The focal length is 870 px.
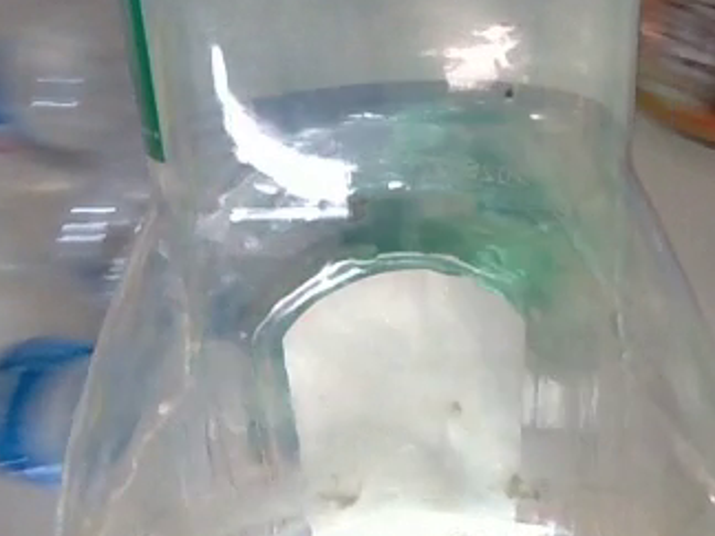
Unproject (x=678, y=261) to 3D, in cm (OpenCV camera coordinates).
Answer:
(10.8, -0.2, 28.5)

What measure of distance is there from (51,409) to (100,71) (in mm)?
154

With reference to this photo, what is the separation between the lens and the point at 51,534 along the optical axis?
431 mm

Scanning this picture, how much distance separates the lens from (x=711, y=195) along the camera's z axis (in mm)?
283

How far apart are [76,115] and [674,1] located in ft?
0.876

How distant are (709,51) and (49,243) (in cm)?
28.1

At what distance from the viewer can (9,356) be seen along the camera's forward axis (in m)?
0.377

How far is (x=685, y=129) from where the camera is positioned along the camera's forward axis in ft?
0.838

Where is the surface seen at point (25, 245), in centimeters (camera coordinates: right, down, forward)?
(-14.5, -0.9, 39.2)

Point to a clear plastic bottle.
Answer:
(413, 345)

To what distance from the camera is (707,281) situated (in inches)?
11.03

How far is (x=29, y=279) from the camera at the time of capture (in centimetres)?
46.1

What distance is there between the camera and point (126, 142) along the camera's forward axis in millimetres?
400

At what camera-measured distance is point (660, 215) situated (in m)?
0.291
